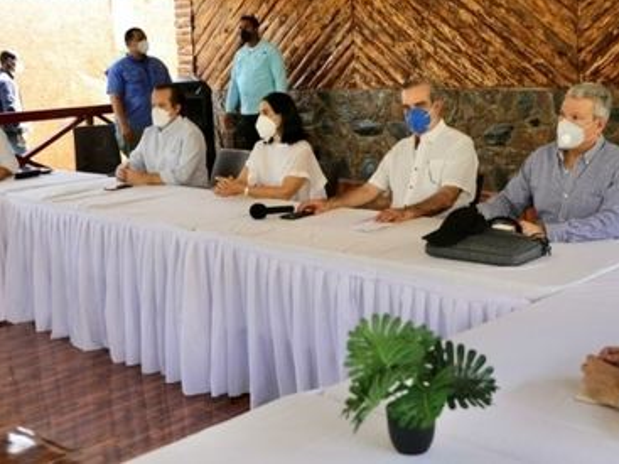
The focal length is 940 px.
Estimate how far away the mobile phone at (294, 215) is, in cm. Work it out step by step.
Opposite edges: (279, 217), (314, 213)
Real span parallel to the image plane ~ 13.8 cm
Span in the image = sqrt((314 - 279)**2 + (217 - 213)**2) = 35 px
Depth = focal length * real span / span in the image = 940 * 13.8 / 35 = 370.6 cm
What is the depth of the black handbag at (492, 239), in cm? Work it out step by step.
Opposite edges: (424, 236), (549, 252)
Real span parallel to the image plane ~ 37.7 cm
Span in the image = sqrt((549 - 424)**2 + (252 - 236)**2) = 126 px
Depth = focal length * real span / span in the image = 940 * 37.7 / 126 = 281.3 cm
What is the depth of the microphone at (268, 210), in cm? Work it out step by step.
Opposite edges: (248, 208), (293, 211)
Real span parallel to the image plane ~ 17.3 cm
Span in the image = sqrt((293 - 248)**2 + (211 - 208)**2) = 45 px
Depth = focal length * real span / span in the image = 940 * 17.3 / 45 = 361.4 cm
